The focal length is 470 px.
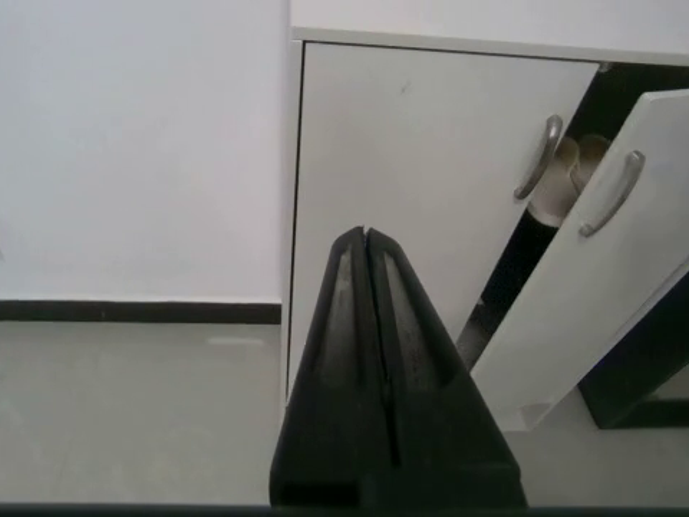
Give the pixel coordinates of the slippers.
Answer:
(576, 164)

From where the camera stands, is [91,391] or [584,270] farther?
[91,391]

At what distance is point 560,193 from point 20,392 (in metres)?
1.109

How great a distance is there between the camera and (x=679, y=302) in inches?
34.68

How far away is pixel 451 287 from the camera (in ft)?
2.130

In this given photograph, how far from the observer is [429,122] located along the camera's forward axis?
0.450 m

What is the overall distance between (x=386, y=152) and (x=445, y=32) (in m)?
0.120

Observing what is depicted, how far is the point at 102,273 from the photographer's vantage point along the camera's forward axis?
1.002 meters

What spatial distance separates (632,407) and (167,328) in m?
1.054

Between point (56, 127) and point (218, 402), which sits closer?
point (56, 127)

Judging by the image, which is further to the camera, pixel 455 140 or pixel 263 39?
pixel 263 39

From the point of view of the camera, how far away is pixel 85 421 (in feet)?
3.139

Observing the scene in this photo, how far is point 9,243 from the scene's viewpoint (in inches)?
36.16

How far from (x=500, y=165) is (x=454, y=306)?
0.247 meters

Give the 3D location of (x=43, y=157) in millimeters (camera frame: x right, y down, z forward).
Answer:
(-521, -176, 786)

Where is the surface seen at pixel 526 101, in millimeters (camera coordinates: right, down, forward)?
(170, -148, 445)

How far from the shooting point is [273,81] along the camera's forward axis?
2.364ft

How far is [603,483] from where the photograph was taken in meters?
1.033
